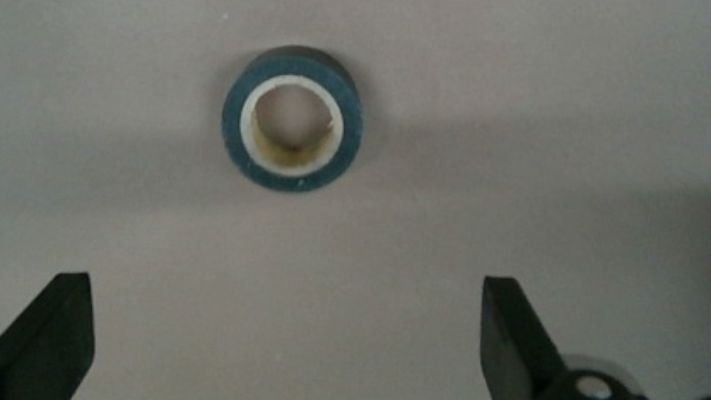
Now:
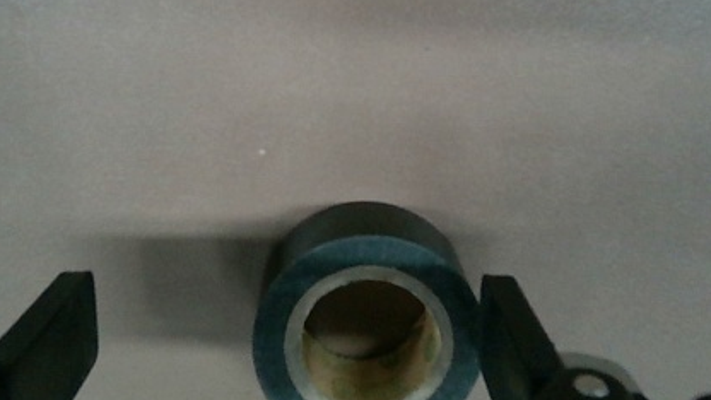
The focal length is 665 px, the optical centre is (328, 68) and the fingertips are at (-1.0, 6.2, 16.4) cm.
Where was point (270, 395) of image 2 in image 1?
[234, 159]
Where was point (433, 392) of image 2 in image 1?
[333, 155]
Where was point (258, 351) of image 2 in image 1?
[225, 131]
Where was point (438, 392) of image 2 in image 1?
[336, 155]
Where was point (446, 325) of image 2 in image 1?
[339, 115]
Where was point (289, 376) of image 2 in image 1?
[245, 147]
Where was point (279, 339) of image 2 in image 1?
[237, 123]
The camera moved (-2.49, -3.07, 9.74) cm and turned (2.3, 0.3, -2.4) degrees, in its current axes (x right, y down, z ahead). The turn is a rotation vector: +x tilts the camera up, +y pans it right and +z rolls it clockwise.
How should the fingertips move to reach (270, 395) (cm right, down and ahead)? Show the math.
In image 1: (234, 159)
Lens distortion: small
Without the rotation = (234, 159) rotated by (-2.3, -0.3, 2.4) degrees = (226, 182)
Shift in y = 182 - 395 = -213 px
Pixels from centre = 182 - 68 = 114 px
Depth = (focal length × move down - pixels from centre × move ahead) / shift = (665 × (-3.07) - 114 × 9.74) / (-213) = (-2041.55 - 1110.36) / (-213) = -3151.91 / (-213) = 14.8 cm
Right of the camera = (x - centre x) × depth / focal length = (270 - 328) × 14.8 / 665 = -1.3 cm
Down from the camera = (y - centre y) × depth / focal length = (395 - 68) × 14.8 / 665 = 7.3 cm
Offset = (right, down, depth) - fingertips = (-1.3, 7.3, 14.8) - (-1.0, 6.2, 16.4) = (-0.3, 1.1, -1.6) cm
Between the fingers? yes
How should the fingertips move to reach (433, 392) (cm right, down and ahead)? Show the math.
In image 1: (333, 155)
Lens distortion: small
Without the rotation = (333, 155) rotated by (-2.3, -0.3, 2.4) degrees = (325, 182)
Shift in y = 182 - 392 = -210 px
Pixels from centre = 182 - 68 = 114 px
Depth = (focal length × move down - pixels from centre × move ahead) / shift = (665 × (-3.07) - 114 × 9.74) / (-210) = (-2041.55 - 1110.36) / (-210) = -3151.91 / (-210) = 15.0 cm
Right of the camera = (x - centre x) × depth / focal length = (433 - 328) × 15.0 / 665 = 2.4 cm
Down from the camera = (y - centre y) × depth / focal length = (392 - 68) × 15.0 / 665 = 7.3 cm
Offset = (right, down, depth) - fingertips = (2.4, 7.3, 15.0) - (-1.0, 6.2, 16.4) = (3.4, 1.1, -1.4) cm
Between the fingers? maybe
